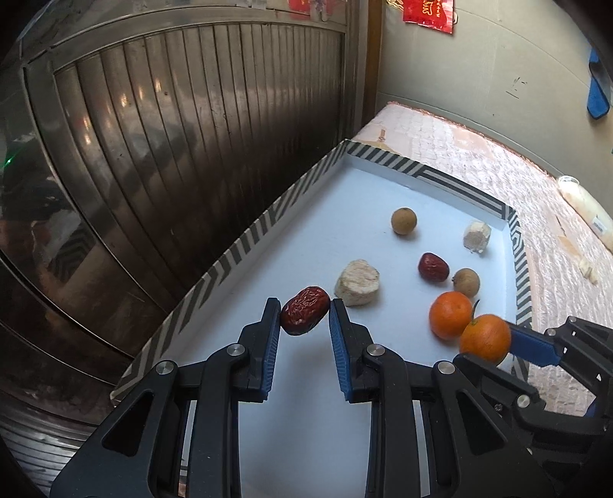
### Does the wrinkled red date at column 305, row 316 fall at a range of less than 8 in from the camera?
yes

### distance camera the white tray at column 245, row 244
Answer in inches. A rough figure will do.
approx. 6 in

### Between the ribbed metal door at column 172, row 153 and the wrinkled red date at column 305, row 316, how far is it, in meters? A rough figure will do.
approx. 0.20 m

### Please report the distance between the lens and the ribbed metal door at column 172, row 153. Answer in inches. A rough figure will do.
approx. 8 in

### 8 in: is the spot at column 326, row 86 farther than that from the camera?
yes

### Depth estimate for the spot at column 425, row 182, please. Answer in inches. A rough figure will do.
approx. 9 in

